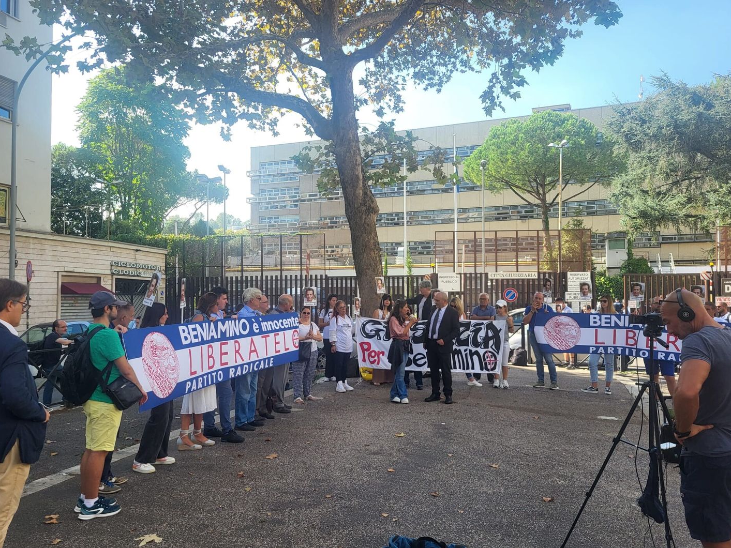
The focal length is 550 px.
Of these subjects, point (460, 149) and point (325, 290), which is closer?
point (325, 290)

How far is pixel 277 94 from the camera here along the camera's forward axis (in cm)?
1357

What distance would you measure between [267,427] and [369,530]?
3.80 metres

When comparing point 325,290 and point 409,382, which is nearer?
point 409,382

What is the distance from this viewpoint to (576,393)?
426 inches

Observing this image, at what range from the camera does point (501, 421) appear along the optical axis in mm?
8258

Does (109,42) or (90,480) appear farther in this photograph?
(109,42)

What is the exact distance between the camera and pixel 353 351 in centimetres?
1334

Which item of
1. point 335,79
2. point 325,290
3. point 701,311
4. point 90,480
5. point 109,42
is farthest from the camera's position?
point 325,290

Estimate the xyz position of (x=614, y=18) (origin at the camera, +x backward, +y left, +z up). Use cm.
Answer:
(-1137, -511, 523)

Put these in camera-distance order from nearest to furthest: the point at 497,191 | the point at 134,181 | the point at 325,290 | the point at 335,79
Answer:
the point at 335,79, the point at 325,290, the point at 134,181, the point at 497,191

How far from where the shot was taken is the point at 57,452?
6.81m

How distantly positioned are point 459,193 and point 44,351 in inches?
1975

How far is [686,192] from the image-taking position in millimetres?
37738

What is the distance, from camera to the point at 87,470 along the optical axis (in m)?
4.63

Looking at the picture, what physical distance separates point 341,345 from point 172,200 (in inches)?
1595

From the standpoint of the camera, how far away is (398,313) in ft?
34.5

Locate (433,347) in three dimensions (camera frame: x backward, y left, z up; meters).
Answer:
(-9.76, -1.20, -1.29)

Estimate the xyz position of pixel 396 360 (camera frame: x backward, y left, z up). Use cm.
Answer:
(-1004, -55, -157)

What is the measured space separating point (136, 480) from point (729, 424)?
5.19m

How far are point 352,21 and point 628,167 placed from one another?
110 ft

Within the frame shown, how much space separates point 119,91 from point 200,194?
24.3 meters

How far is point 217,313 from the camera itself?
7.64 m
